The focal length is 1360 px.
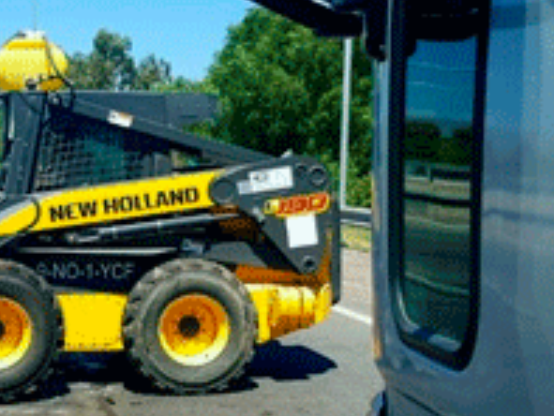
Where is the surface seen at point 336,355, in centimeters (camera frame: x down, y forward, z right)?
(126, 1181, 49)

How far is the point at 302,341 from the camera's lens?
1260cm

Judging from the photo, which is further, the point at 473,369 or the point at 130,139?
the point at 130,139

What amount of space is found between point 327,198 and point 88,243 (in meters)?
1.81

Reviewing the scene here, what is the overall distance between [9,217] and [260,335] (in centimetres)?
203

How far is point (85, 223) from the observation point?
386 inches

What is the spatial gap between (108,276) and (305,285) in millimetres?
1487

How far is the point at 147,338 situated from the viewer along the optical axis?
9548mm

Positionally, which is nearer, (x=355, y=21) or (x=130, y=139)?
(x=355, y=21)

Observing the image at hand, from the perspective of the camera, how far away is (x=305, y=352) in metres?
11.9

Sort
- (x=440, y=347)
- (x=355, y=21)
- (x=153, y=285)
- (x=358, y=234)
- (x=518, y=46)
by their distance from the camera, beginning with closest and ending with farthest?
(x=518, y=46)
(x=440, y=347)
(x=355, y=21)
(x=153, y=285)
(x=358, y=234)

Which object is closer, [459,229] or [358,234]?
[459,229]

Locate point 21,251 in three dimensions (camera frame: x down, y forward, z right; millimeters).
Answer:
(321, 9847, -1870)

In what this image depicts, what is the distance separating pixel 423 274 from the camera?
8.12 feet

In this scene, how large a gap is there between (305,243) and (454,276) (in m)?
7.90

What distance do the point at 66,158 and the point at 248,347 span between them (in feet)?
6.56

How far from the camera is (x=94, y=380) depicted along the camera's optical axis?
1038cm

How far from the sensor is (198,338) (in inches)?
385

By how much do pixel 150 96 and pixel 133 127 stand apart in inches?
14.0

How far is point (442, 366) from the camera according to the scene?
2.31m

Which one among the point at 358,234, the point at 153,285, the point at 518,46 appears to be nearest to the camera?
the point at 518,46

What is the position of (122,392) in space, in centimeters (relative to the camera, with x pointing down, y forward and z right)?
(135, 991, -113)

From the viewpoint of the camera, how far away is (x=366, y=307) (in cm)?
1549
